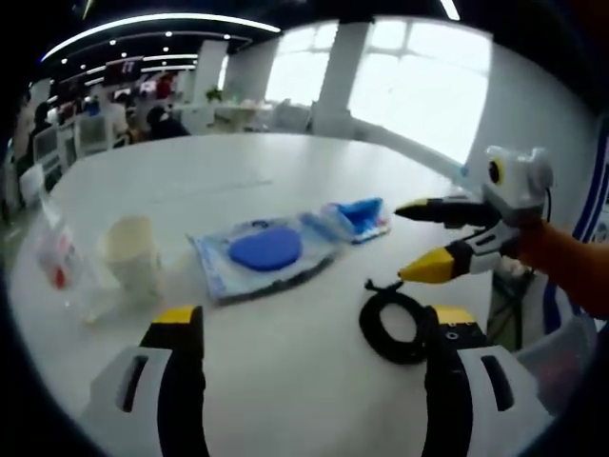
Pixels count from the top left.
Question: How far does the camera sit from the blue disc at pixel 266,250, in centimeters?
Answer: 26.9 centimetres

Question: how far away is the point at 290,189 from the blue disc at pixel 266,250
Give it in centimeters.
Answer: 23.3 centimetres

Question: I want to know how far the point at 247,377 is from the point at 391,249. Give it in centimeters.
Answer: 31.6 centimetres

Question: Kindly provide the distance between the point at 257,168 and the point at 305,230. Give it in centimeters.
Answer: 31.6 centimetres

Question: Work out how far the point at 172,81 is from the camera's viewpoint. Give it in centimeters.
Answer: 316.6 centimetres

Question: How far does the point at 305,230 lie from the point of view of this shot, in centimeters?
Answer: 32.9 centimetres

